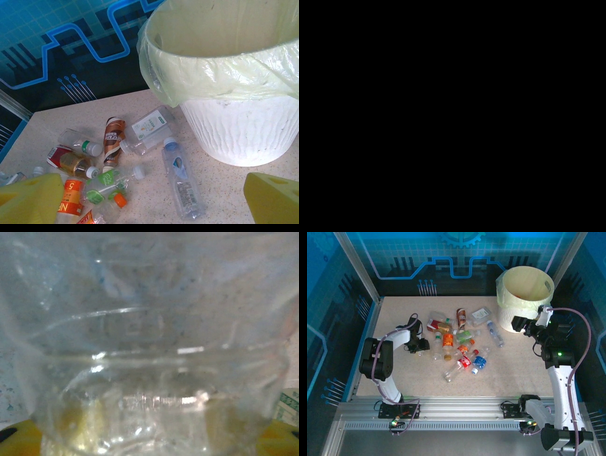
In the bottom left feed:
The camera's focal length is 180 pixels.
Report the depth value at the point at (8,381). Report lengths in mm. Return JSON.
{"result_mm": 83}
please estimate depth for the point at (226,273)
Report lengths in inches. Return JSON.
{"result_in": 3.2}
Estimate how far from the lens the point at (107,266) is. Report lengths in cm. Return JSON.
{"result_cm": 7.4}
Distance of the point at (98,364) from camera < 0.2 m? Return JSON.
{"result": true}
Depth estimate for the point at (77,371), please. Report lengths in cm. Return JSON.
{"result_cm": 8.5}
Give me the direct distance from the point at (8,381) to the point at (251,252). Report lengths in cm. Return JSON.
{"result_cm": 12.5}
